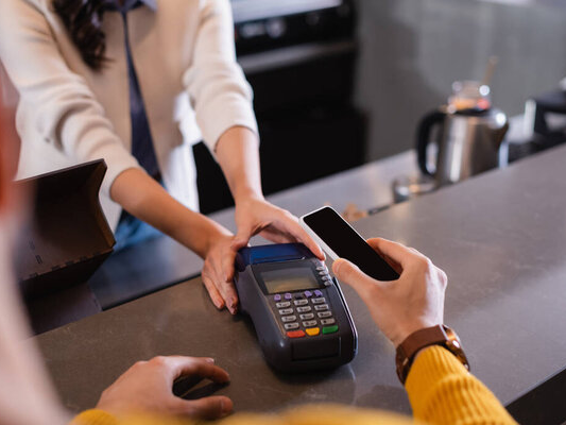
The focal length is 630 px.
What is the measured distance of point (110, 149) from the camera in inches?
45.1

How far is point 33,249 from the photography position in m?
0.87

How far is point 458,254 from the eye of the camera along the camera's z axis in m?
0.98

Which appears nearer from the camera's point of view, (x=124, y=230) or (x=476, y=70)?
(x=124, y=230)

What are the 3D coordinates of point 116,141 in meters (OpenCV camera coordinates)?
(-0.31, -0.13, 1.17)

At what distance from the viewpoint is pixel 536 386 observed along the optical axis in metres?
0.69

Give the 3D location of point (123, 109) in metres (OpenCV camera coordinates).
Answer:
(-0.34, -0.22, 1.33)

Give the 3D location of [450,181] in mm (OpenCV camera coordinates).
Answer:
(409, -76, 1540)

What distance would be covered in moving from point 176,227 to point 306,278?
0.39 meters

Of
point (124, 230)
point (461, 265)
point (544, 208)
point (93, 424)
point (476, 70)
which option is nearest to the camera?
point (93, 424)

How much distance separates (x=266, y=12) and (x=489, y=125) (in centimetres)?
193

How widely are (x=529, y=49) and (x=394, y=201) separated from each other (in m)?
1.53

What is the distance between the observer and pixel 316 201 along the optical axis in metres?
1.55

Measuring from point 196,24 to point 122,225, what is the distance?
0.47 metres

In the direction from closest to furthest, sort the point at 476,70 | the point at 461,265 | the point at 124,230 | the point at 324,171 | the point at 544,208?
the point at 461,265 < the point at 544,208 < the point at 124,230 < the point at 476,70 < the point at 324,171

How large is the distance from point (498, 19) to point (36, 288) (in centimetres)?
251

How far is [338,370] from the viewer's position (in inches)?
28.2

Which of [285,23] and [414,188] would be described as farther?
[285,23]

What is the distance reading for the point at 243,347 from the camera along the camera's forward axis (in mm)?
764

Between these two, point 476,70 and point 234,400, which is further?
point 476,70

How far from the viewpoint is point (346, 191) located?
1.63 meters

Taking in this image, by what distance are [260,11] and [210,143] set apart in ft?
6.64

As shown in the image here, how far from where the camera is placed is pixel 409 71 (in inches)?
129
